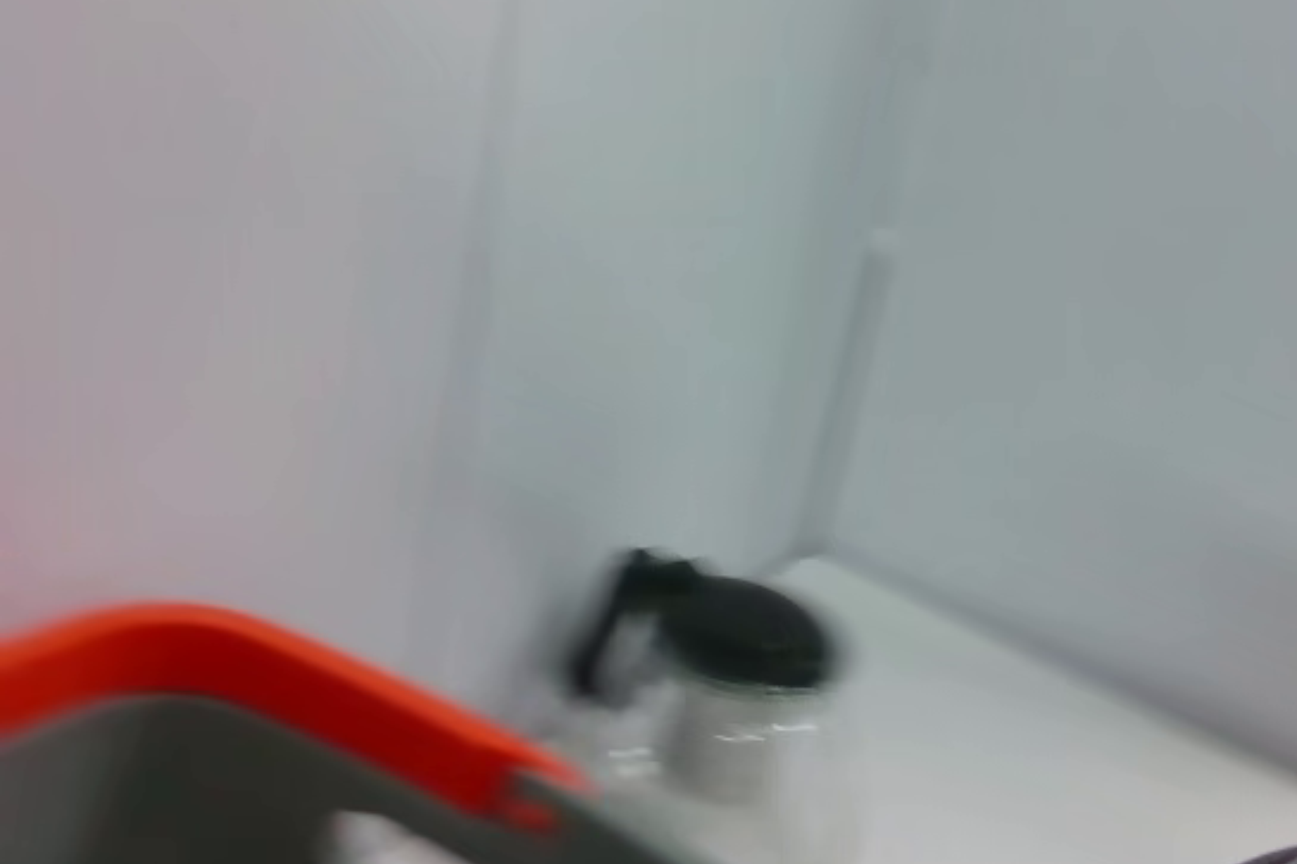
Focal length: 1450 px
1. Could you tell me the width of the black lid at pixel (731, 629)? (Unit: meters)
My estimate is 0.074 meters.
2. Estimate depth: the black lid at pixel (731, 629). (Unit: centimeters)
Somewhere near 62.2 centimeters.
